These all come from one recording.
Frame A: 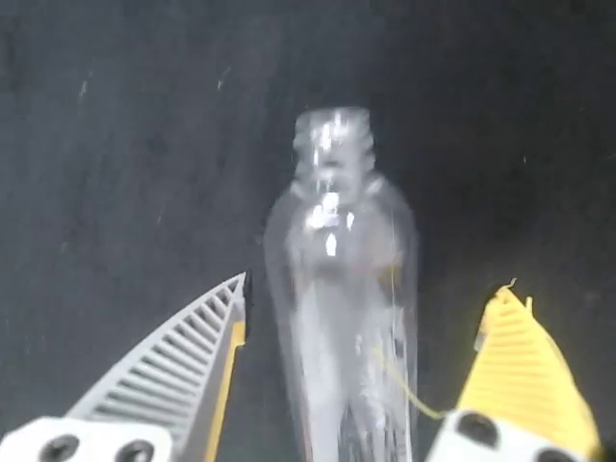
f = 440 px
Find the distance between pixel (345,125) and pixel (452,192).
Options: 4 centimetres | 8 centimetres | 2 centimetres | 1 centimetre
4 centimetres
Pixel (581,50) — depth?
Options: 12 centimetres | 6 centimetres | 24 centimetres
12 centimetres
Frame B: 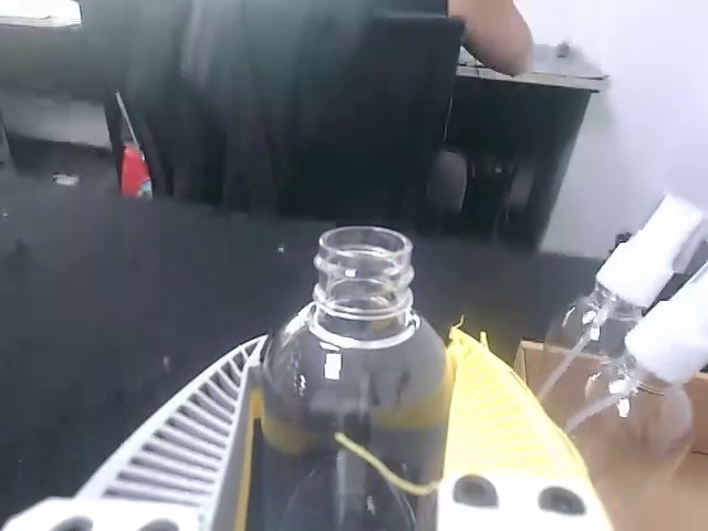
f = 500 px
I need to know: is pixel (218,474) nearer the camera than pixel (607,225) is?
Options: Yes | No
Yes
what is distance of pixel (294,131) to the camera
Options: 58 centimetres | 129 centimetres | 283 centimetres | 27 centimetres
58 centimetres
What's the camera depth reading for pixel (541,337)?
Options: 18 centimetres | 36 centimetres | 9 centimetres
36 centimetres
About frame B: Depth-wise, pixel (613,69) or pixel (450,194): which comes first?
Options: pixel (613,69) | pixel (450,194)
pixel (450,194)
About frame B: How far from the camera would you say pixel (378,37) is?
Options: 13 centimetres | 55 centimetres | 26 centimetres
55 centimetres
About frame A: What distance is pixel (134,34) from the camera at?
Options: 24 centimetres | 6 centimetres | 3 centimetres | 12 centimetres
12 centimetres
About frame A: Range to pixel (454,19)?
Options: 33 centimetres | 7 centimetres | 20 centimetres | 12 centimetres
12 centimetres
